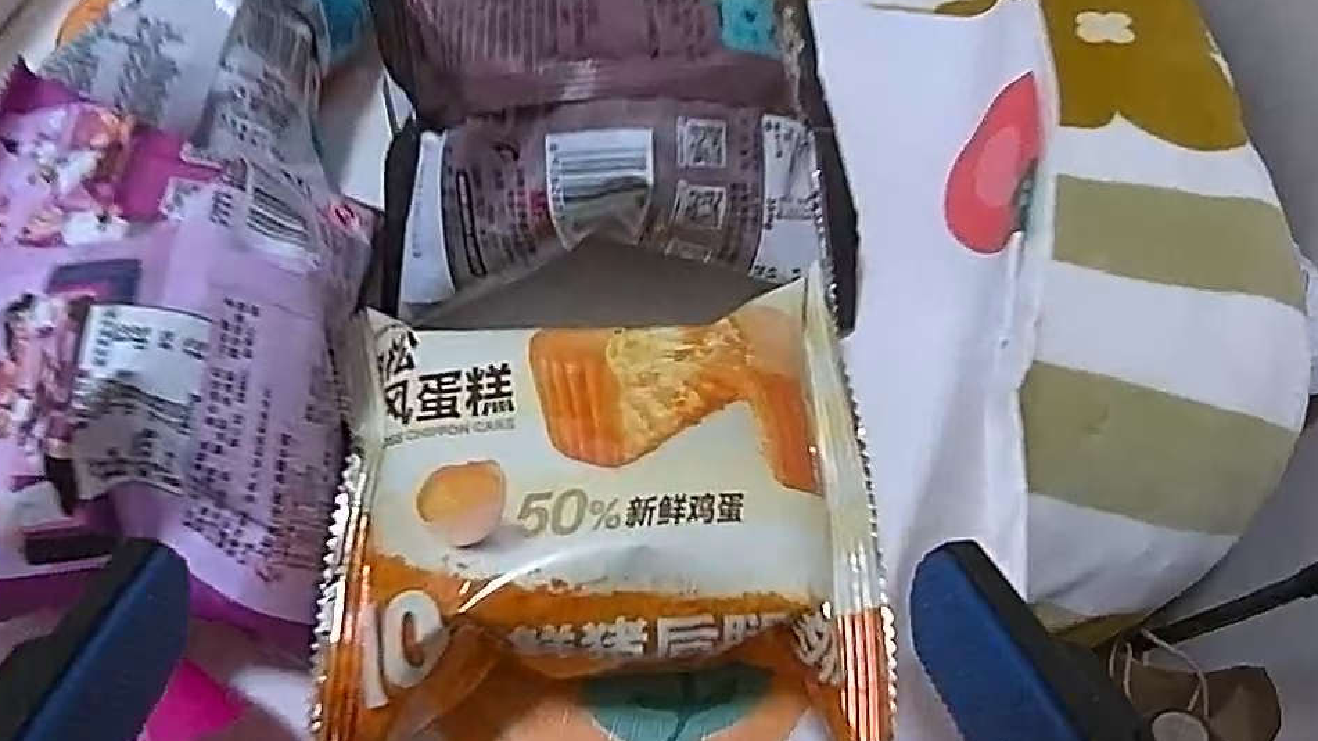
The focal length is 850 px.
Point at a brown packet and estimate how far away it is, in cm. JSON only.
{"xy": [586, 90], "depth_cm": 18.0}
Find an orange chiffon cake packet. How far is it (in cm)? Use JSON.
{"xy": [617, 497], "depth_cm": 13.9}
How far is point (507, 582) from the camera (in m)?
0.133
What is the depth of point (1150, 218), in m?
0.424
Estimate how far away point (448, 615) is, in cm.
13.4
